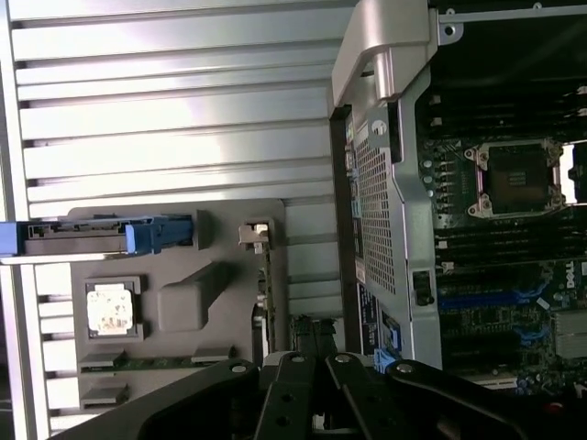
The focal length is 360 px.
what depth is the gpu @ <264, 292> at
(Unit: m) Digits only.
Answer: 0.30
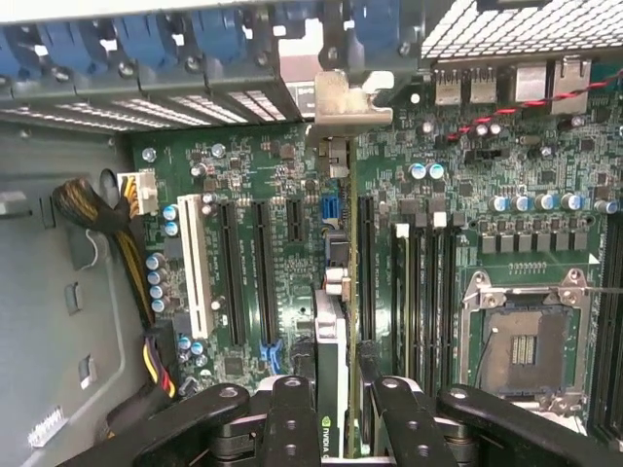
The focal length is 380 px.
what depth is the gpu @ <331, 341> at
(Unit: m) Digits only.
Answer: 0.14
